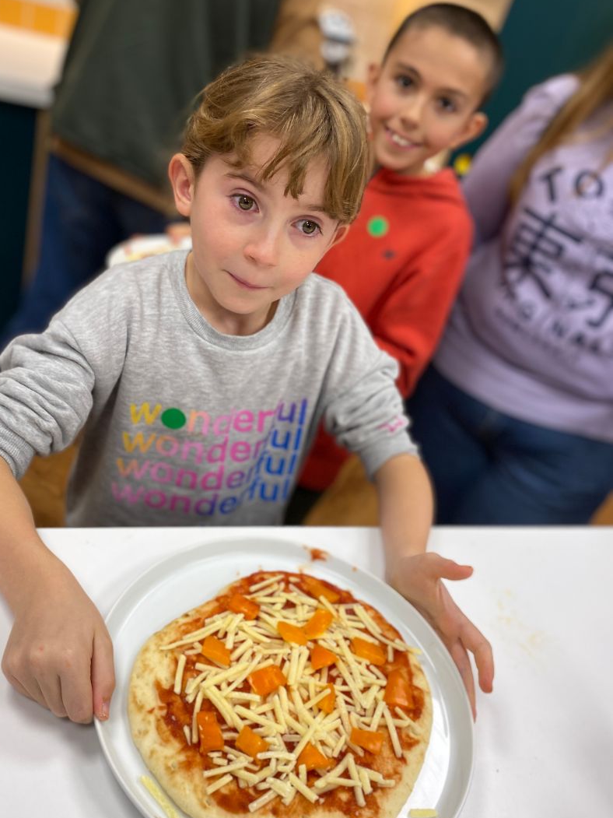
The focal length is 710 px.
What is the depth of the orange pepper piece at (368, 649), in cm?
76.3
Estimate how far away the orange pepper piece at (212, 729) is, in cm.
65.5
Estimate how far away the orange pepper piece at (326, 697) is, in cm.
70.1
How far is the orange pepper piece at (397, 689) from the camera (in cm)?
73.5
